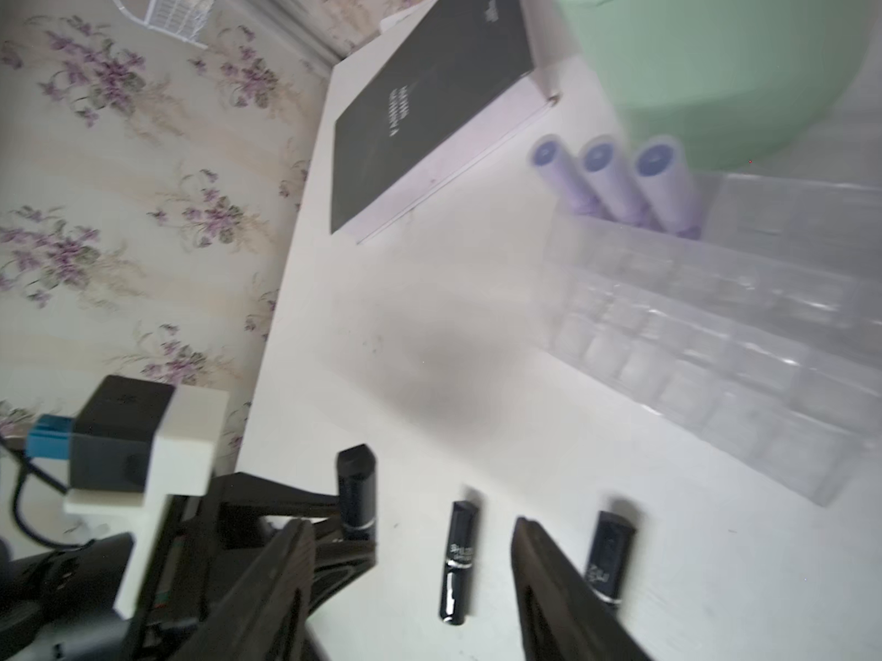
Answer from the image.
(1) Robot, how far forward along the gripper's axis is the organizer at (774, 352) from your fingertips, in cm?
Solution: approximately 9.6cm
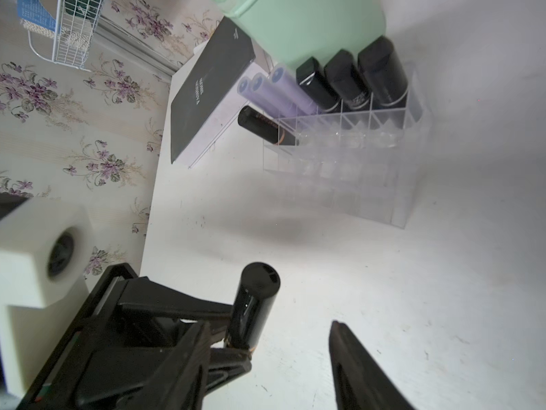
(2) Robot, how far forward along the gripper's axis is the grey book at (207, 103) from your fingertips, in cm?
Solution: approximately 37.2cm
